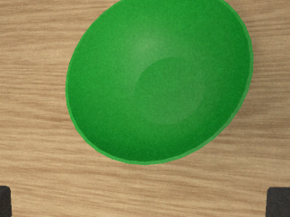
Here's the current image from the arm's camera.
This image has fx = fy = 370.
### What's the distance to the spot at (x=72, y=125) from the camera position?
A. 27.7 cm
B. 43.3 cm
B. 43.3 cm

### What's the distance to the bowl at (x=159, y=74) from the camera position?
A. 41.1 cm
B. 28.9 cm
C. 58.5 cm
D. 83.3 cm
A. 41.1 cm

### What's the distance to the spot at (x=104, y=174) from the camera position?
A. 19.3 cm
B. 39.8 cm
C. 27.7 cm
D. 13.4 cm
B. 39.8 cm

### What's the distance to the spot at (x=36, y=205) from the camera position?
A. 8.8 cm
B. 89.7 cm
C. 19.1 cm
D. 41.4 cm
D. 41.4 cm

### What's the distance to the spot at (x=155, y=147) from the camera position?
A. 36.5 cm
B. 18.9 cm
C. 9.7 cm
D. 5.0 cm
A. 36.5 cm

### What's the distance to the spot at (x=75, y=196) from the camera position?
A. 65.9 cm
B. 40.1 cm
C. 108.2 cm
B. 40.1 cm

